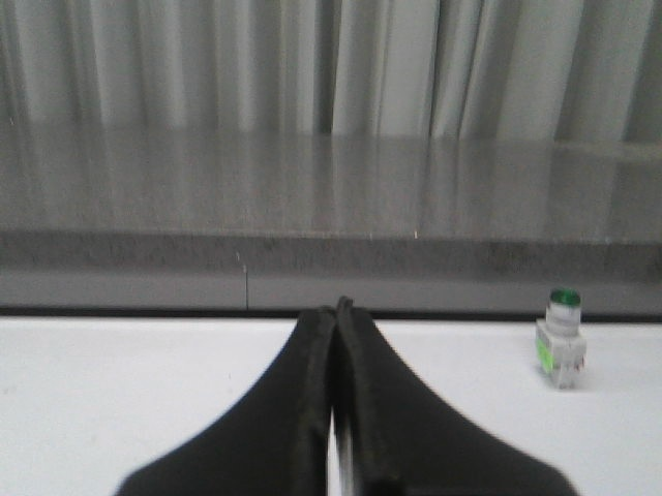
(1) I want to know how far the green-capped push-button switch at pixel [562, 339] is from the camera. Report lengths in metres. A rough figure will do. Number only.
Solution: 0.44
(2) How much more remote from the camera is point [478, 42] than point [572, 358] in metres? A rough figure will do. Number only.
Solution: 0.63
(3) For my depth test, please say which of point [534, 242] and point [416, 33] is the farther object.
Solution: point [416, 33]
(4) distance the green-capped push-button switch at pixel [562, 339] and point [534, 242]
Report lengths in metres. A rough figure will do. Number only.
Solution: 0.12
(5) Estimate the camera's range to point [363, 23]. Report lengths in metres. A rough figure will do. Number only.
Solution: 1.06
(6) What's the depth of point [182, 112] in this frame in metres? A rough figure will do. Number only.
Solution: 1.11
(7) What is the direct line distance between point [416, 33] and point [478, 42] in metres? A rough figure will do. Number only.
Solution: 0.13
